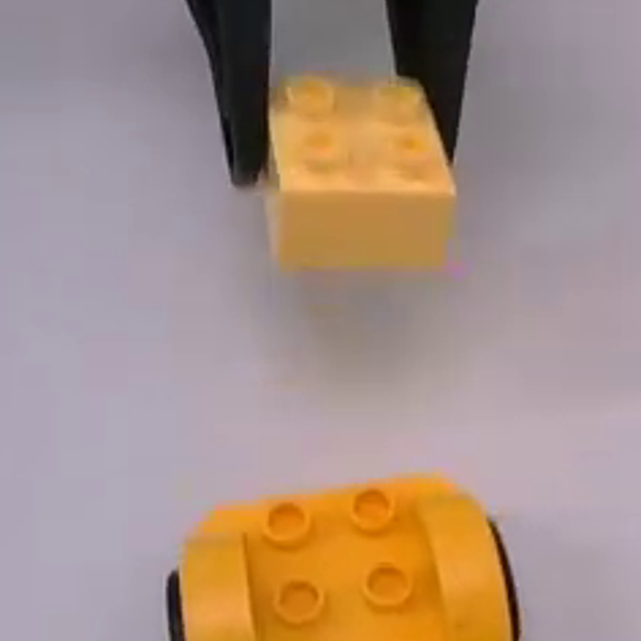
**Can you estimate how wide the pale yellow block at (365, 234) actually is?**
about 1.3 inches

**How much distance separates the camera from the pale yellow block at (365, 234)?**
about 7.5 inches

